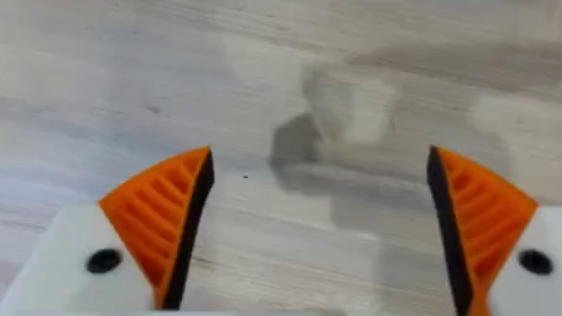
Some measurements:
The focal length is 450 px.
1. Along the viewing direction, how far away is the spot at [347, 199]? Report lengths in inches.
Estimated at 15.1 in.
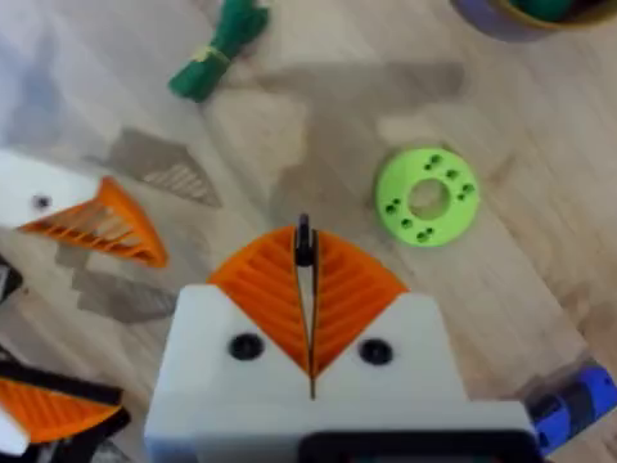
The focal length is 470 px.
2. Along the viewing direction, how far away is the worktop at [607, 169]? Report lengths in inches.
Estimated at 16.9 in.
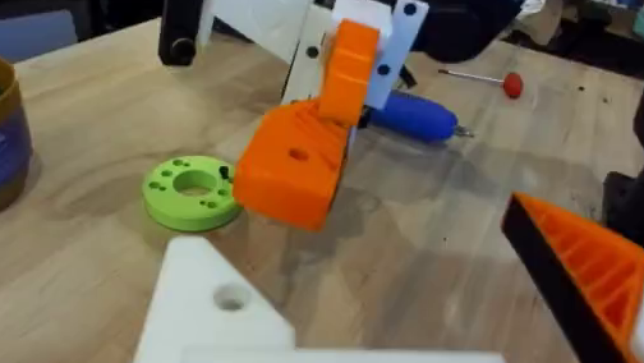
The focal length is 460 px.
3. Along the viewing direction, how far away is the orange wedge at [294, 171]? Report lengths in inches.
Estimated at 6.9 in.
